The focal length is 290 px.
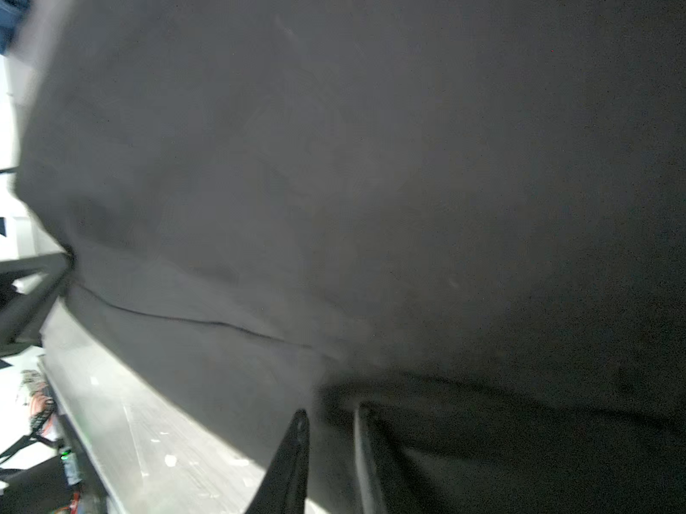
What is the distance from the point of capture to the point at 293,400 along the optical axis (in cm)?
11.2

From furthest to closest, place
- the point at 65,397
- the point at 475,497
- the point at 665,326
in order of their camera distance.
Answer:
the point at 65,397 > the point at 475,497 > the point at 665,326

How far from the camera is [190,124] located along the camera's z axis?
122mm

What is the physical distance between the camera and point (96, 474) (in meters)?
0.36

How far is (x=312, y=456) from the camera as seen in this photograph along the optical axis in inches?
4.33

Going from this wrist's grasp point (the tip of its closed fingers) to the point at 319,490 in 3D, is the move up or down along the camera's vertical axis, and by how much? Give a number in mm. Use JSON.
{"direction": "down", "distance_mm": 32}

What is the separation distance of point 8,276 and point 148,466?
0.610 feet

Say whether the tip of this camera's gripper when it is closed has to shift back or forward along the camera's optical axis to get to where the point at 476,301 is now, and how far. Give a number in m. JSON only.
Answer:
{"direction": "back", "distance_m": 0.021}

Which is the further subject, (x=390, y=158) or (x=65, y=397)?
(x=65, y=397)

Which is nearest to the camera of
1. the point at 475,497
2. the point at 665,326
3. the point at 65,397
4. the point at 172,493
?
the point at 665,326

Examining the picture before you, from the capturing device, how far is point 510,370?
0.07 m

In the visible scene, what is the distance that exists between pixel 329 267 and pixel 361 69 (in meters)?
0.06

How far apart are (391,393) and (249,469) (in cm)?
10.0

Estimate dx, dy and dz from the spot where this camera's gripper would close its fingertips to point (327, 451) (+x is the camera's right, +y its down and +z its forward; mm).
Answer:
(-5, 16, 11)

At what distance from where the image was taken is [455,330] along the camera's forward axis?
7.8cm

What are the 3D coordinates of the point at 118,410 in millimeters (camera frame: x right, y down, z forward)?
(-222, 142, 280)

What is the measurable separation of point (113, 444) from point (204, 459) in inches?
8.82

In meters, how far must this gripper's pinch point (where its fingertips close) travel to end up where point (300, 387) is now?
0.02

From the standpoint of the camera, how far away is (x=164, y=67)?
130mm

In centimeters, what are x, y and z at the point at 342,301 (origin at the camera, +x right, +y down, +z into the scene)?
(0.0, 1.4, 9.4)

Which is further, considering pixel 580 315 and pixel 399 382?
pixel 399 382

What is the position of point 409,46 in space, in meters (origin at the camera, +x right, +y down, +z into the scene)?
(0.017, -0.050, 0.074)

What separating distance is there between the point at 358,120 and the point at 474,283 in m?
0.05

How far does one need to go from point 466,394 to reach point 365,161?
2.60 inches

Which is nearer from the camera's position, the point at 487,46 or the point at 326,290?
the point at 487,46

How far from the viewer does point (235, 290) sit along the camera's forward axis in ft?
0.37

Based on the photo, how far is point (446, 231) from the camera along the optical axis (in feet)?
0.25
